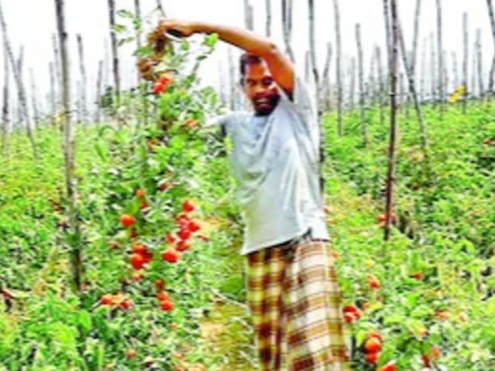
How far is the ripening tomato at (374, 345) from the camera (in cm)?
210.7
